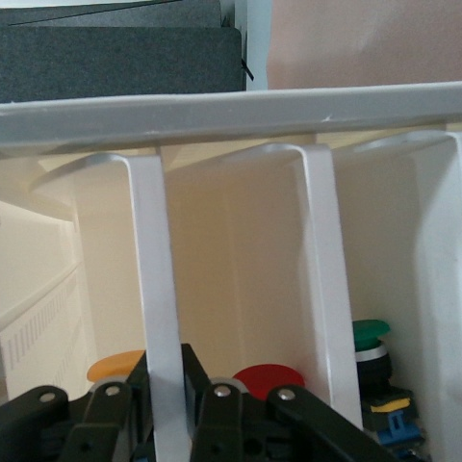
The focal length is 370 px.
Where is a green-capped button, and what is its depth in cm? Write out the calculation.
Location: (371, 333)
Endpoints: (370, 320), (373, 348)
Span in pixels = √((373 - 370)² + (348 - 320)²) = 28 px
Physical span ≈ 1.6 cm
Depth = focal length · physical span / span in pixels = 370 · 1.6 / 28 = 21.1 cm
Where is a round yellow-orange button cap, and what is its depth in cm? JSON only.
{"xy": [113, 367], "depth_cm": 16.4}
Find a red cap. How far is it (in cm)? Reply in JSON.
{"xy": [269, 372], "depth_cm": 19.8}
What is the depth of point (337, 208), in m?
0.14
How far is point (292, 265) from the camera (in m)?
0.17
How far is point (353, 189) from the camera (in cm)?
22.3
